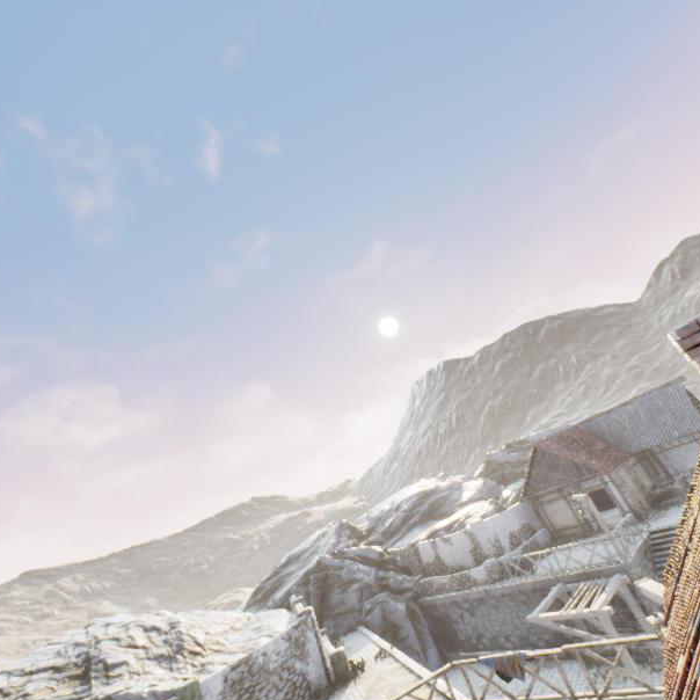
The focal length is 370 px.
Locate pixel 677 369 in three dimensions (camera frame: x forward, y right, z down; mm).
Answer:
(68804, 61324, 3725)

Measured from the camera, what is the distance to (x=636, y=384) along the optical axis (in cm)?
7309

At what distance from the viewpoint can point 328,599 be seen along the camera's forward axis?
26709 mm

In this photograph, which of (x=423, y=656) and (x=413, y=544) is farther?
(x=413, y=544)

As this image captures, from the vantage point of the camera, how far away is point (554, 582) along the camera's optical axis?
1859 cm

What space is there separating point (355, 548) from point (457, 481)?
53.6ft

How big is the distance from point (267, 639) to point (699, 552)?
77.4 ft

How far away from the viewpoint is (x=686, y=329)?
4318mm

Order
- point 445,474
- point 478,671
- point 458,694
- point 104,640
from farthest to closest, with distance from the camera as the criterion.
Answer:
point 445,474, point 104,640, point 458,694, point 478,671

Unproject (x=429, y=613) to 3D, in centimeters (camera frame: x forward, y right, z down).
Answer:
(2454, 523, 1732)

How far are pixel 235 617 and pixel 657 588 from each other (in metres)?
30.3

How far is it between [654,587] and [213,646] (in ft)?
76.3

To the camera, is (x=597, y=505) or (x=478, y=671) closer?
(x=478, y=671)

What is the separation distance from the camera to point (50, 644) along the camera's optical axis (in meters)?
21.7

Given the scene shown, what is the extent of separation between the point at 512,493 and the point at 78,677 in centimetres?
3366

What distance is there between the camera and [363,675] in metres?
16.9

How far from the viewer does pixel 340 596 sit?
26.2 meters

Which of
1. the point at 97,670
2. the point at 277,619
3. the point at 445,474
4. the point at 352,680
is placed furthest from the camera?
the point at 445,474

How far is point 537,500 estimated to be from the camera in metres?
25.1

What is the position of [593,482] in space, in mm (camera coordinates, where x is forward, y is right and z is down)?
(22561, 14879, 8126)

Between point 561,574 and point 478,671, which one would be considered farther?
point 561,574

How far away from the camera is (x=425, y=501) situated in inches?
1528

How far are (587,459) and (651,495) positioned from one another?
4157mm
